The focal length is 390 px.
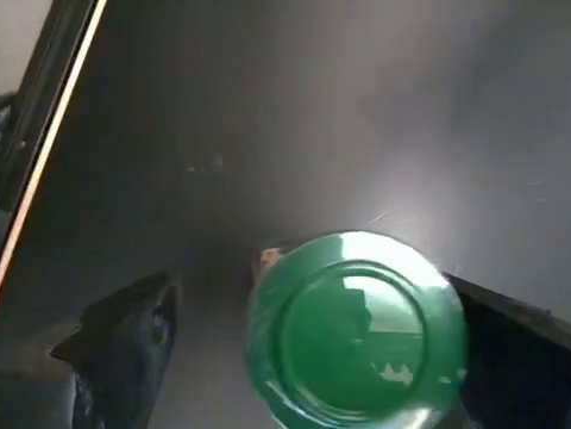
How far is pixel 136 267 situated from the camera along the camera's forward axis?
0.17 metres

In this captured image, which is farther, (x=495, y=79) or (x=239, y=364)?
(x=495, y=79)

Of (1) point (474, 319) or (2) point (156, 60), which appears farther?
(2) point (156, 60)

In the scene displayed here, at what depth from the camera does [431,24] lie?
0.19 meters

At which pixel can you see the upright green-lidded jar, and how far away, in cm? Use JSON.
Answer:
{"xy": [357, 328], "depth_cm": 6.9}

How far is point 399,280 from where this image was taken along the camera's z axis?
71mm

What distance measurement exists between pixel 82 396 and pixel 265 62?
0.16 meters

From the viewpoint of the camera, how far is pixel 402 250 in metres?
0.07

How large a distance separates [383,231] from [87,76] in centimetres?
15.7

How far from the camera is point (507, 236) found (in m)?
0.18

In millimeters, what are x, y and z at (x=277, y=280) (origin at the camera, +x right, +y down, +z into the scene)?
(-2, 12, 72)

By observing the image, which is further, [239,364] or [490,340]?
[239,364]

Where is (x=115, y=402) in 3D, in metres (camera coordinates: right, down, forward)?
(-0.032, 0.035, 0.070)

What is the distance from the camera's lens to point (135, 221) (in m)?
0.17

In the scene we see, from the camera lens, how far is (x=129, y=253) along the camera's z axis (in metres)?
0.17

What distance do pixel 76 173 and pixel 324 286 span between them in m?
0.15

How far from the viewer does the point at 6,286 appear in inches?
6.40
